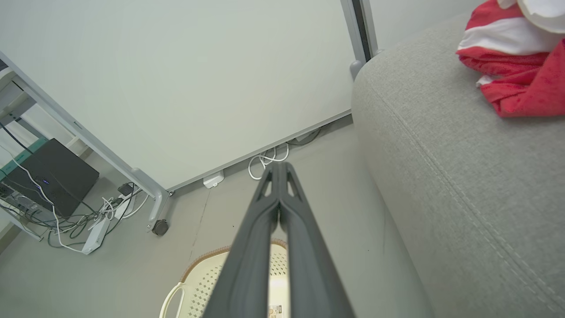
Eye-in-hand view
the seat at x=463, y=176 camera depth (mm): 192
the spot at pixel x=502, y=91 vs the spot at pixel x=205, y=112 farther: spot at pixel x=205, y=112
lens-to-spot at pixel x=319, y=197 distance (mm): 684
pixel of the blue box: Blue box not visible.
